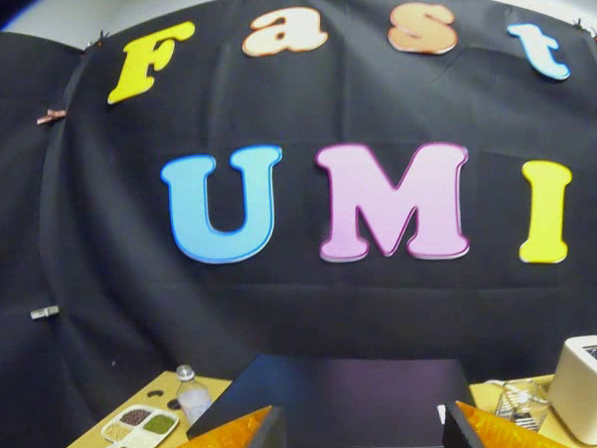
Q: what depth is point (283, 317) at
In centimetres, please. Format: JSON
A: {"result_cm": 78.4}
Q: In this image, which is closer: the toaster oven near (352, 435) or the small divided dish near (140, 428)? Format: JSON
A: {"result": "toaster oven"}
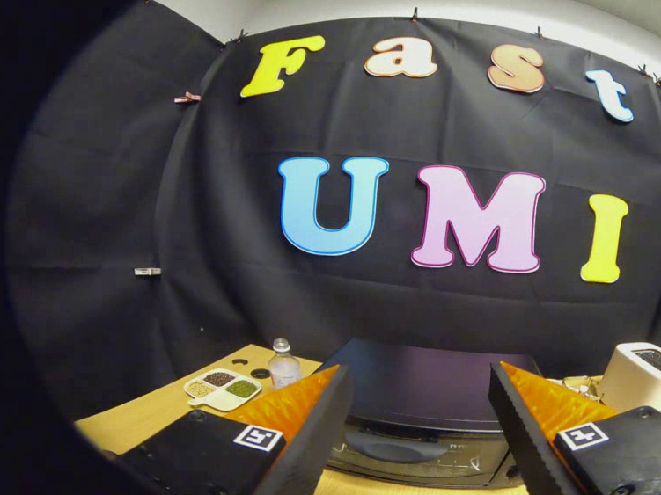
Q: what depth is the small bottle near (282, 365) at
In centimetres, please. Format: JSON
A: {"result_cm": 46.2}
